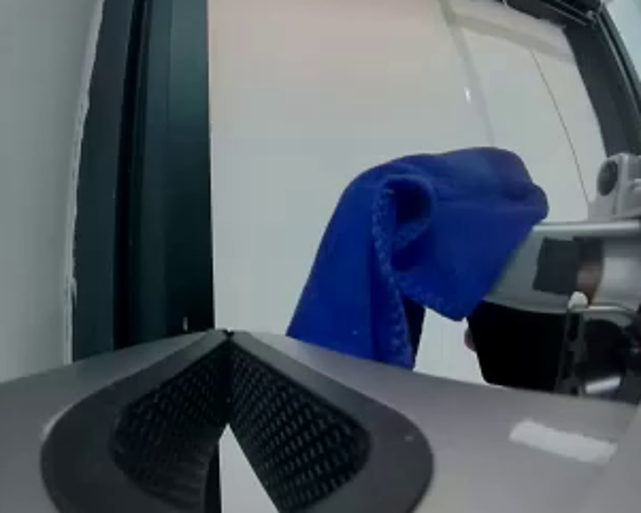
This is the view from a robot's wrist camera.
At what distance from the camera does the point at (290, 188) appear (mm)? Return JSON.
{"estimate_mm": 307}
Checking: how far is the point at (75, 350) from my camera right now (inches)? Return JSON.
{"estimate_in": 6.2}
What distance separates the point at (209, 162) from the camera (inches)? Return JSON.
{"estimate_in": 7.7}
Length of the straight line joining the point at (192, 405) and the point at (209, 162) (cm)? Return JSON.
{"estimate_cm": 15.3}
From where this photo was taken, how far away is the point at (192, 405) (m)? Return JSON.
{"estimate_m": 0.091}
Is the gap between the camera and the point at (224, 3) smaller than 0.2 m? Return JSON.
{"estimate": false}
